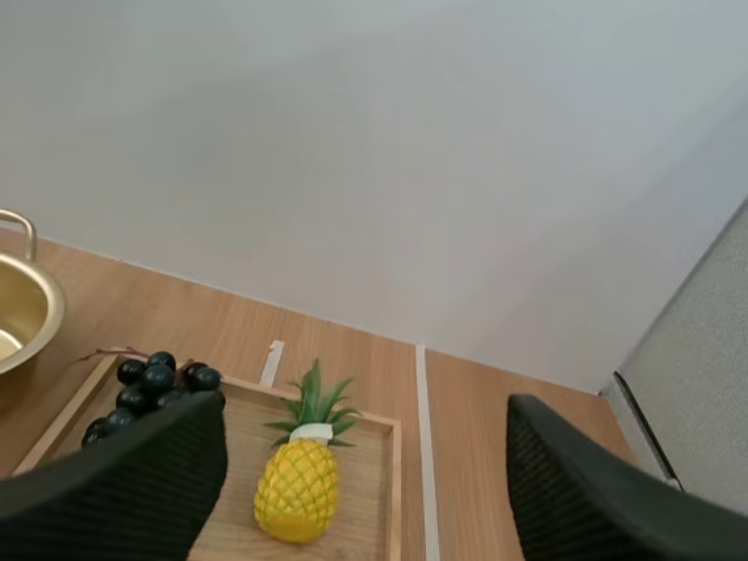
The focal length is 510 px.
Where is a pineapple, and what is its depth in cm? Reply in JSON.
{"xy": [296, 488], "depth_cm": 34.0}
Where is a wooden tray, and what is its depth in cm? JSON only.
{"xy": [358, 553], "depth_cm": 37.5}
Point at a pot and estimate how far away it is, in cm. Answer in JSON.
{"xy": [30, 293], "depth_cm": 39.1}
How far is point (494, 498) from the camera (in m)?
0.48
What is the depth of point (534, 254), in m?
0.57
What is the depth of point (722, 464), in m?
0.49
